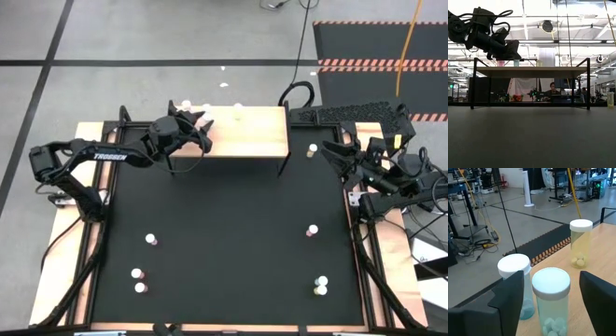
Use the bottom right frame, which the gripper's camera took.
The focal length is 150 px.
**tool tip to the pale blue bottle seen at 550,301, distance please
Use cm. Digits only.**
1.8

